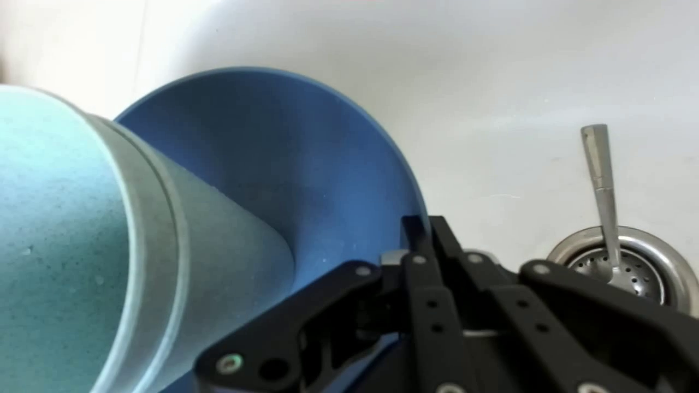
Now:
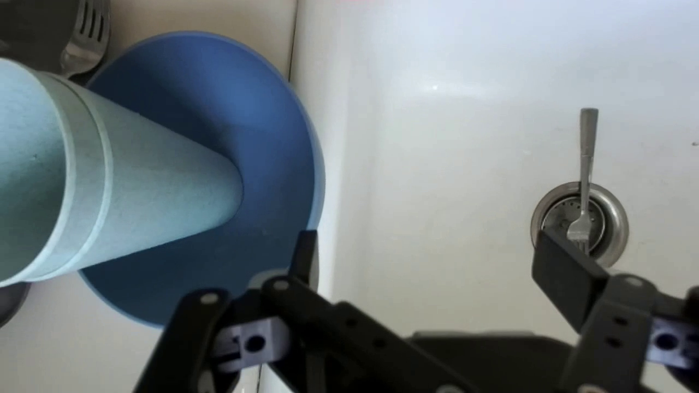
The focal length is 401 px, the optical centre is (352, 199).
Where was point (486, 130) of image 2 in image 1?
[458, 176]
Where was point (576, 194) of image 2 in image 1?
[602, 244]
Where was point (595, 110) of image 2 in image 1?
[603, 127]
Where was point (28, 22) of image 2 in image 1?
out of view
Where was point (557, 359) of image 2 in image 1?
on the gripper
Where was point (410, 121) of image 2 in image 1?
hidden
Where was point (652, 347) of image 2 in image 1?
on the gripper
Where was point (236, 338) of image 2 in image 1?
on the gripper
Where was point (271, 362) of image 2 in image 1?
on the gripper
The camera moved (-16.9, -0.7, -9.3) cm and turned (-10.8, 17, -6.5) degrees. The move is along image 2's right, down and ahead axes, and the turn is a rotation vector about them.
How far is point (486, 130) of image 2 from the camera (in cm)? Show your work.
Same point in image 1: (458, 176)
Lens distortion: small
Without the rotation = (458, 176) rotated by (10.8, -17, 6.5) degrees = (344, 106)
Disparity in x = 344 - 486 = -142 px
Pixels from centre = 344 - 352 = -8 px
Depth = (focal length * move right - pixels from centre * move ahead) / disparity = (401 * (-16.9) - (-8) * (-9.3)) / (-142) = (-6776.9 - 74.4) / (-142) = -6851.3 / (-142) = 48.2 cm
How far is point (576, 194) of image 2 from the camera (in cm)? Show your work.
Same point in image 1: (602, 244)
Lens distortion: small
Without the rotation = (602, 244) rotated by (10.8, -17, 6.5) degrees = (456, 185)
Disparity in x = 456 - 576 = -120 px
Pixels from centre = 456 - 352 = 104 px
Depth = (focal length * move right - pixels from centre * move ahead) / disparity = (401 * (-16.9) - 104 * (-9.3)) / (-120) = (-6776.9 - (-967.2)) / (-120) = -5809.7 / (-120) = 48.4 cm
